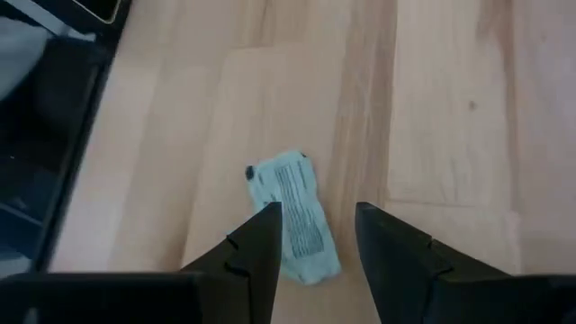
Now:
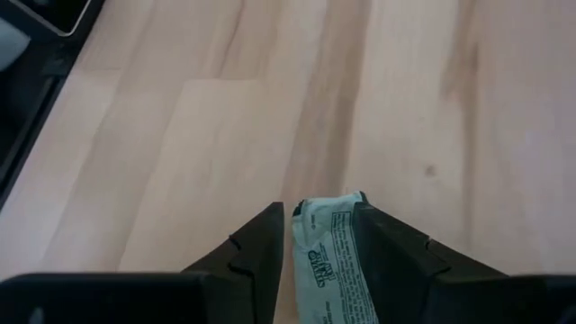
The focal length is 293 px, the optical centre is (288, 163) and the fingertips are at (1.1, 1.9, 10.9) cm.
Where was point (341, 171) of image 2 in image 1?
[387, 119]
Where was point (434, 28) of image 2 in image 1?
out of view
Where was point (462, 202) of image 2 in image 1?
[506, 132]
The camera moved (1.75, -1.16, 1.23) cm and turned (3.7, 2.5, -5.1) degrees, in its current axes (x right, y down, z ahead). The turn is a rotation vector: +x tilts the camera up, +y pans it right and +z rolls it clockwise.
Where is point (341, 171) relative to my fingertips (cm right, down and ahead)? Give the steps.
Match in image 1: (387, 119)
Lens distortion: small
With the camera's turn undone = (387, 119) rotated by (-3.7, -2.5, 5.1) degrees = (375, 147)
Disparity in x = 375 − 341 = 34 px
Pixels from centre = 375 − 288 = 87 px
Depth = (focal length × move right − pixels from centre × move ahead) ÷ disparity = (293 × 1.75 − 87 × 1.23) ÷ 34 = (512.75 − 107.01) ÷ 34 = 405.74 ÷ 34 = 11.9 cm
Right of the camera = (x − centre x) × depth ÷ focal length = (341 − 288) × 11.9 ÷ 293 = 2.2 cm
Down from the camera = (y − centre y) × depth ÷ focal length = (171 − 163) × 11.9 ÷ 293 = 0.3 cm
Offset = (right, down, depth) − fingertips = (2.2, 0.3, 11.9) − (1.1, 1.9, 10.9) = (1.1, -1.6, 1.0) cm
Would closing now pinch that exact spot? maybe
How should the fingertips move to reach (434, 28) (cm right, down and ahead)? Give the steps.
Match in image 1: out of view, so can't triangulate
Depth by eye ≈ 12.9 cm
Right of the camera = (x − centre x) × depth ÷ focal length = (434 − 288) × 12.9 ÷ 293 = 6.4 cm
Down from the camera = (y − centre y) × depth ÷ focal length = (28 − 163) × 12.9 ÷ 293 = -5.9 cm
Offset = (right, down, depth) − fingertips = (6.4, -5.9, 12.9) − (1.1, 1.9, 10.9) = (5.3, -7.8, 2.0) cm
Would closing now pinch that exact spot? no
